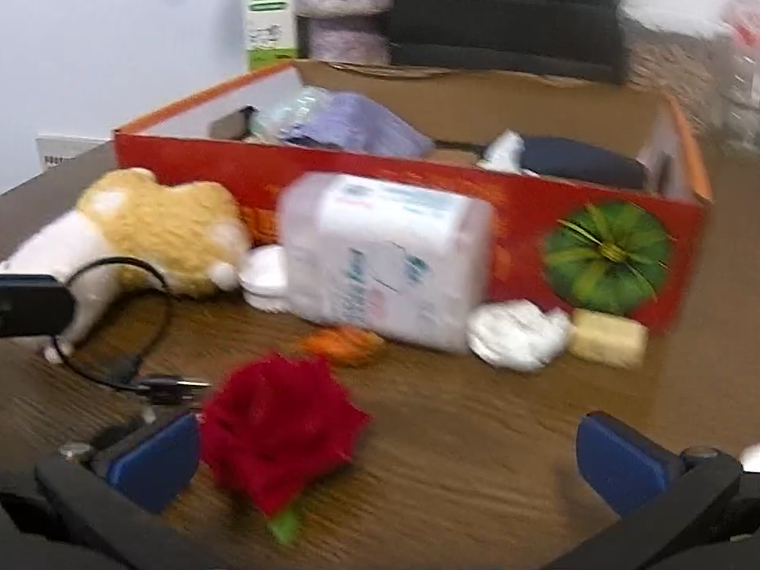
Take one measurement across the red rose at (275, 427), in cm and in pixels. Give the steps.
Actual span ~ 4.6 cm
Edges: (222, 382), (331, 474)
Apparent span = sqrt((331 - 222)**2 + (474 - 382)**2) = 143 px
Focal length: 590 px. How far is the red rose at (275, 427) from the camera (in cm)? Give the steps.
Distance from the camera = focal length * actual span / apparent span = 590 * 4.6 / 143 = 19.0 cm
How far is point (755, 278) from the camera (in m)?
0.305
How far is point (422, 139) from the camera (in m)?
0.480
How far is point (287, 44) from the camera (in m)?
0.724
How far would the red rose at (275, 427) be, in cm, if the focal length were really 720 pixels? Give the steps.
Distance from the camera = focal length * actual span / apparent span = 720 * 4.6 / 143 = 23.2 cm
